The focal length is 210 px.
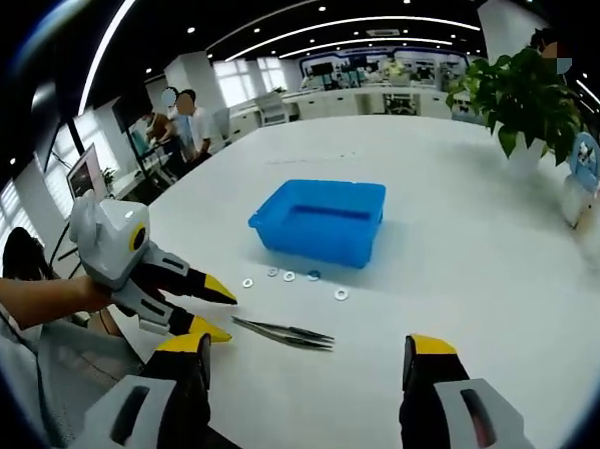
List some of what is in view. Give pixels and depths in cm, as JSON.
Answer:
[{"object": "tweezers", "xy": [283, 333], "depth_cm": 20.7}, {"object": "washers", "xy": [287, 275], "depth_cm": 27.0}]

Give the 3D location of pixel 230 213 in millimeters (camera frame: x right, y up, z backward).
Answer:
(-147, 24, -435)

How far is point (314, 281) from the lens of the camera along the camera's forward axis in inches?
9.99

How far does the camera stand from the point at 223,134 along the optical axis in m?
1.955

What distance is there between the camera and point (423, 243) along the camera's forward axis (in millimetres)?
254

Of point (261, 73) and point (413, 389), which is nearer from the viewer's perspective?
point (413, 389)

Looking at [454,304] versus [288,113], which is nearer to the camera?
[454,304]

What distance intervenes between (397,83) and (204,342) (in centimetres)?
446.1

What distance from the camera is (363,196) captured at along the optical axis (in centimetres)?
30.7

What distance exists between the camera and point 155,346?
21.3cm

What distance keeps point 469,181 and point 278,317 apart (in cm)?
44.3

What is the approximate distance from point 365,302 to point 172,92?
253.0 cm

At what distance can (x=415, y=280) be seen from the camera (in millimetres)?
216

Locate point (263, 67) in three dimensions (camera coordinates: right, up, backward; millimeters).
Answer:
(-1033, 4409, -4661)

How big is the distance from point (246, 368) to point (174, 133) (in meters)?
2.511

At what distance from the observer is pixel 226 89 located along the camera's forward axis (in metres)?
4.007

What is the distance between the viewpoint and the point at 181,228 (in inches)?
17.62

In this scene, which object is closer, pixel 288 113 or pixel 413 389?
pixel 413 389
